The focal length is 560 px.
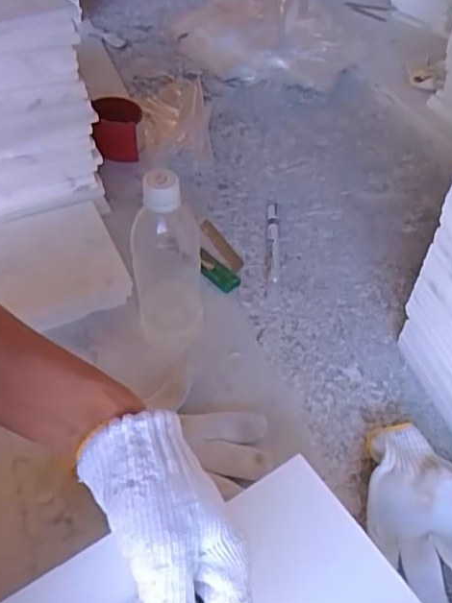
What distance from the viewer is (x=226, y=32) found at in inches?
40.85

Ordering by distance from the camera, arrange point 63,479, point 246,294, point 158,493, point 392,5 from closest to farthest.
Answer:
point 158,493 → point 63,479 → point 246,294 → point 392,5

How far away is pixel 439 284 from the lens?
511mm

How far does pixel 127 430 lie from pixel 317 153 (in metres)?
0.693

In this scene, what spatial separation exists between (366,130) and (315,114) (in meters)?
0.096

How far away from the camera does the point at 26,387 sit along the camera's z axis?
0.320 m

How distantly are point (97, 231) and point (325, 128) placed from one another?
0.440 m

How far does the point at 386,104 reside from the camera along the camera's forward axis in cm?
95.8

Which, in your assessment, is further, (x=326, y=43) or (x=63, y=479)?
(x=326, y=43)

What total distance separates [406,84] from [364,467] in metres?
0.737

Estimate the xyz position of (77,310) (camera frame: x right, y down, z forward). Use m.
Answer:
(-0.162, 0.010, 0.626)

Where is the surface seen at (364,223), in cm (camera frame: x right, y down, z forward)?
(19.0, -10.8, 76.2)

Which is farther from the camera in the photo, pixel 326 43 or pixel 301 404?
pixel 326 43

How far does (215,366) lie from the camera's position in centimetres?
58.7

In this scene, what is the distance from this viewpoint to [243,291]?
2.217 ft

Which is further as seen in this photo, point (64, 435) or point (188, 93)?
point (188, 93)

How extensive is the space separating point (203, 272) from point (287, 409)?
0.636ft

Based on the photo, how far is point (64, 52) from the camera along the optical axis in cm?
58.6

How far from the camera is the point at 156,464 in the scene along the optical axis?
275mm

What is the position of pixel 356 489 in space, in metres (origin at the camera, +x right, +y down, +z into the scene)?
(0.120, 0.173, 0.515)

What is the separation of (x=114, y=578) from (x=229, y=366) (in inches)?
12.47

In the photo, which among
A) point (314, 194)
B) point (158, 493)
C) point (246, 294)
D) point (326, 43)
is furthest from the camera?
point (326, 43)

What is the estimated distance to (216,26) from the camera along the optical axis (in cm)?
106.4
